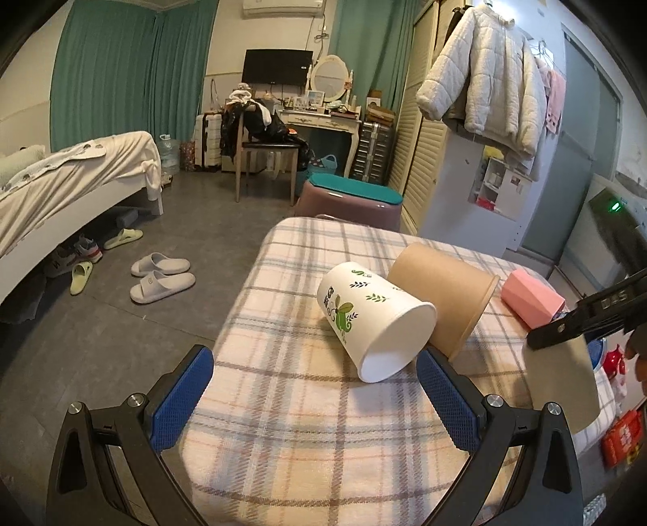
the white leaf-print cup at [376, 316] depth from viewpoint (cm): 14.9
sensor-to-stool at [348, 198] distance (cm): 68.8
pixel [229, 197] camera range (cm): 180.5
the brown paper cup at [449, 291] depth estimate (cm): 17.1
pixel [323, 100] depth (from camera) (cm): 203.1
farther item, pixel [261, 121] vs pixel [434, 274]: pixel [261, 121]
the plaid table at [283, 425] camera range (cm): 14.0
